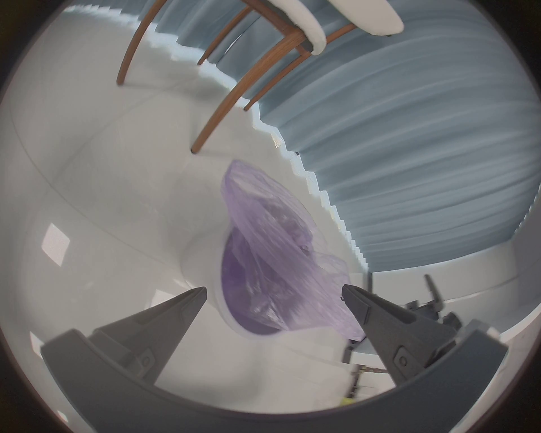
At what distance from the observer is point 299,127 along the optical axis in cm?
68.5

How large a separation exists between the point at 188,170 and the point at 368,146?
79.8cm

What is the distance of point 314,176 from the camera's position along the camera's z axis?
98.0 cm

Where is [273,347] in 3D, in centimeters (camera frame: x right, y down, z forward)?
(1.2, 51.9, 46.2)

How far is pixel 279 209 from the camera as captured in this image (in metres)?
0.257

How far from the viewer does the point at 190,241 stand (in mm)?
354

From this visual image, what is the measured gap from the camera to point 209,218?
409mm

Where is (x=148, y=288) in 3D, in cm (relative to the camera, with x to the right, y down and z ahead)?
(-27.4, 16.2, 24.9)

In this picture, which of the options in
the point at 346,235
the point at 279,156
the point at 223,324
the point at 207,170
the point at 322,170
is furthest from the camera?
the point at 346,235

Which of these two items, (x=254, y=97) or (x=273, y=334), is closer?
(x=273, y=334)

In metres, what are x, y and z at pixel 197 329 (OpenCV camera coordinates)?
(-0.191, 0.298, 0.301)

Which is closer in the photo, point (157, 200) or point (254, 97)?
point (157, 200)

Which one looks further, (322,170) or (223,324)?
(322,170)

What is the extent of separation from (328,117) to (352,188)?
55.7cm

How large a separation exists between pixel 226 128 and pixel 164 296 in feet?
1.976

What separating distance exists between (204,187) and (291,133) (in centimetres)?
57.0

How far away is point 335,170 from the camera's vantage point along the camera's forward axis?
2.881 feet

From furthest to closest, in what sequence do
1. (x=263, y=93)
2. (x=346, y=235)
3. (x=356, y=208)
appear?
(x=346, y=235)
(x=356, y=208)
(x=263, y=93)

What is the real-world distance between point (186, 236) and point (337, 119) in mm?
758

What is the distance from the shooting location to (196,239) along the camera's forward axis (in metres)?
0.368

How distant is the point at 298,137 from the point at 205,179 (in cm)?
54.7

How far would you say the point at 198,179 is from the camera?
1.321 feet

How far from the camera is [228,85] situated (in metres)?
0.574
